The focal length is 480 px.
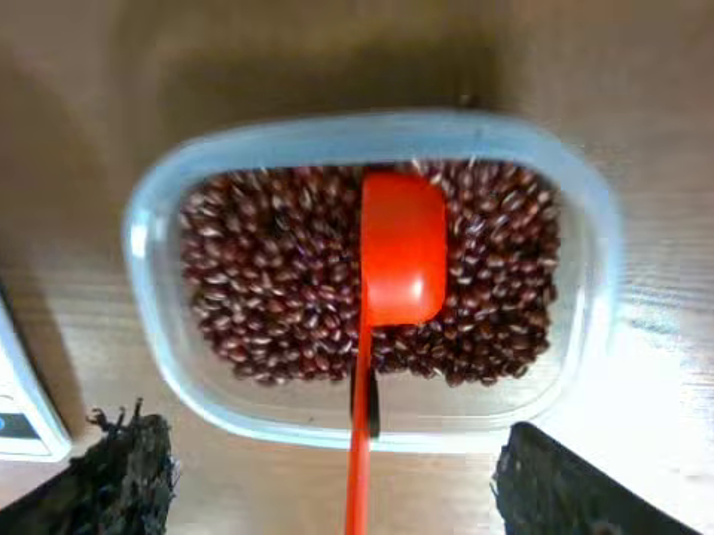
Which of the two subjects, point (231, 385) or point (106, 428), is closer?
point (231, 385)

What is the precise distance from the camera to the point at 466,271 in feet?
0.595

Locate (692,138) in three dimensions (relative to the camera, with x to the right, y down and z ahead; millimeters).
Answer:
(132, -51, 193)

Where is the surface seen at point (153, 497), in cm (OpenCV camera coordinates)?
(-3.7, 4.2, 8.7)

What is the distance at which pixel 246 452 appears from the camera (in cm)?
30.0

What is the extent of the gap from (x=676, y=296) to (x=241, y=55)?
0.219 m

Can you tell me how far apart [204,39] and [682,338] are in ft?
0.834

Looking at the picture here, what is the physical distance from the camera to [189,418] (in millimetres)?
296

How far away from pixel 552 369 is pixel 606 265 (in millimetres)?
51

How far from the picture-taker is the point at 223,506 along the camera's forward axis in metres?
0.324

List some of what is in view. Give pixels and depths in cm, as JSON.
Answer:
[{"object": "scoop", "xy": [402, 268], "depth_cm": 16.4}]

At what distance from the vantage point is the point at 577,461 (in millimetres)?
75

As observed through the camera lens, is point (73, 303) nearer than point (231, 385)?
No

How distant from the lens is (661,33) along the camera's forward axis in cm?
18.0

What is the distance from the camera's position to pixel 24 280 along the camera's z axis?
27.4 centimetres

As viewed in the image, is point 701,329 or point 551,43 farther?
point 701,329

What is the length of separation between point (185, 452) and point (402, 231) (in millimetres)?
234

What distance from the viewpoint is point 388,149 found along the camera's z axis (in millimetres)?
141
